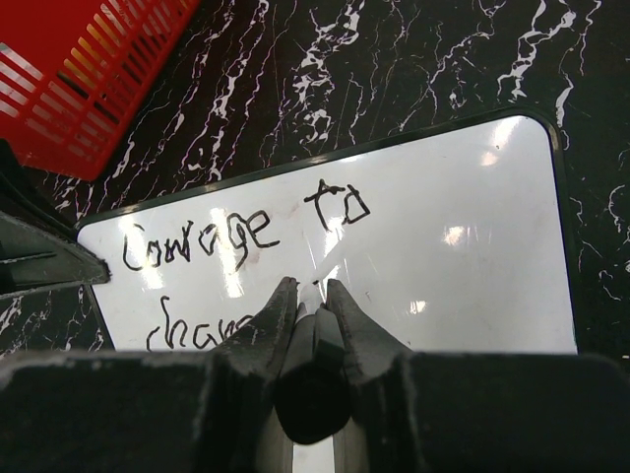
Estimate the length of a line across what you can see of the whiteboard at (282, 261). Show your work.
Real span ≈ 27.1 cm
Endpoints: (112, 280), (561, 232)
Apparent span = √((561 - 112)² + (280 - 232)²) = 452 px
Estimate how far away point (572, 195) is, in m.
0.304
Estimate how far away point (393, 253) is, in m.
0.213
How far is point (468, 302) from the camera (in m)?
0.210
